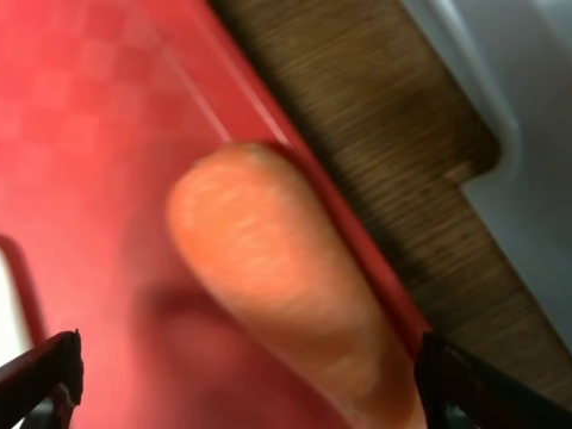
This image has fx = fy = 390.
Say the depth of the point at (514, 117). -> Approximately 130 millimetres.
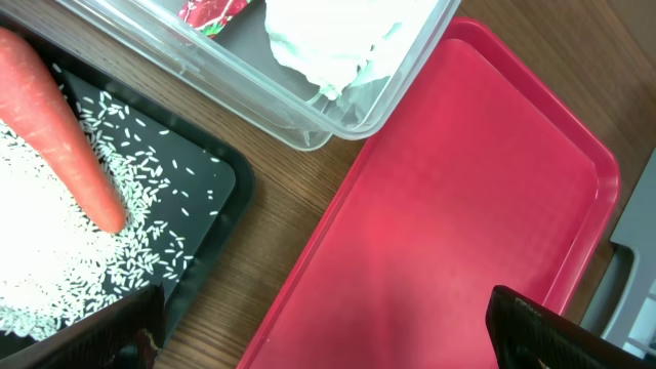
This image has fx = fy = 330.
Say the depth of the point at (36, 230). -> Approximately 215 millimetres.
